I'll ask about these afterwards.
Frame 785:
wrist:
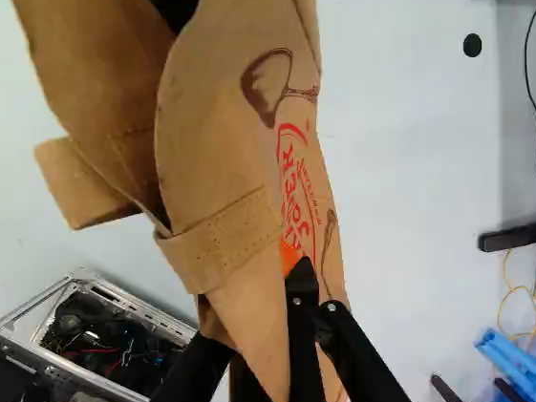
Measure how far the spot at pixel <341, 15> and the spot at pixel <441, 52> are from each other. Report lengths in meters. Roughly 0.35 metres.
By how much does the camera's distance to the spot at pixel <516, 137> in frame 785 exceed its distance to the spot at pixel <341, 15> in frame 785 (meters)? 0.11 metres farther.
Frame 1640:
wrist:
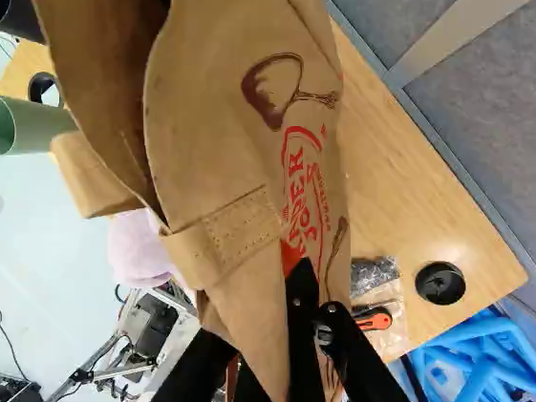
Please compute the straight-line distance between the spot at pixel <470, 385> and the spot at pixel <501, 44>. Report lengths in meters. It comes to 1.33 metres.
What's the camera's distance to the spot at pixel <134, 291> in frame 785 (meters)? Roughly 0.74 metres.
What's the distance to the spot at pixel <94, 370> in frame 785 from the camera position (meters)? The spot at pixel <94, 370> in frame 785 sits about 0.57 metres away.
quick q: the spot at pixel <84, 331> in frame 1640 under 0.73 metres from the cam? No
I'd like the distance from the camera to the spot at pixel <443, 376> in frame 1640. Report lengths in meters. The depth is 1.21 metres.
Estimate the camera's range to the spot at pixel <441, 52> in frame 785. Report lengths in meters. 0.72 metres or so.
